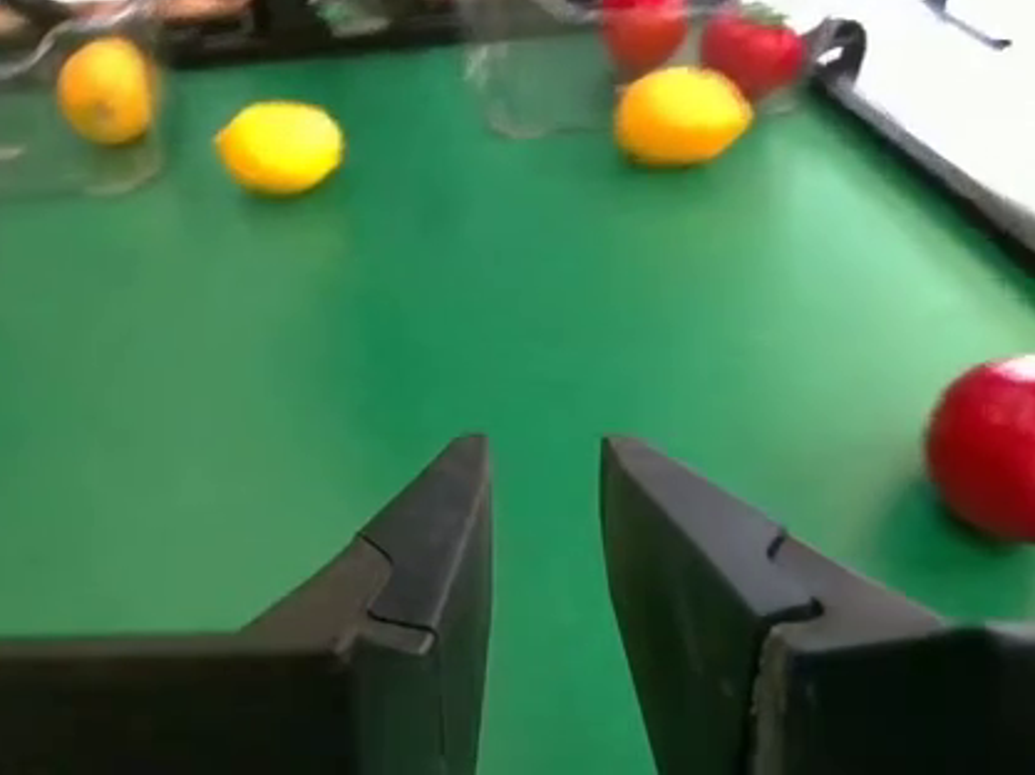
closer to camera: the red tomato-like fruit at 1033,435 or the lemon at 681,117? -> The red tomato-like fruit.
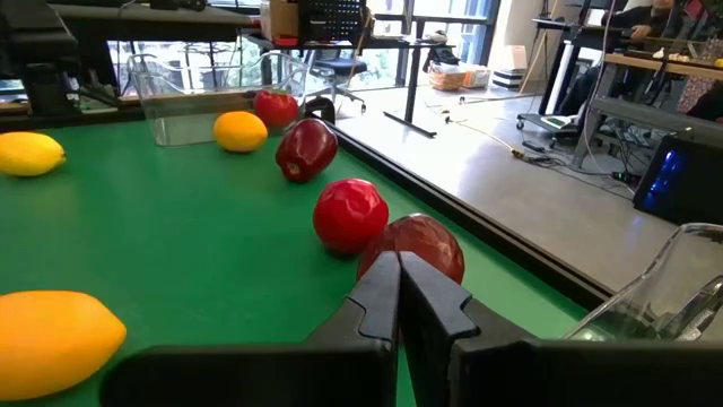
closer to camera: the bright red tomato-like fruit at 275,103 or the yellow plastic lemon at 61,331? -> The yellow plastic lemon.
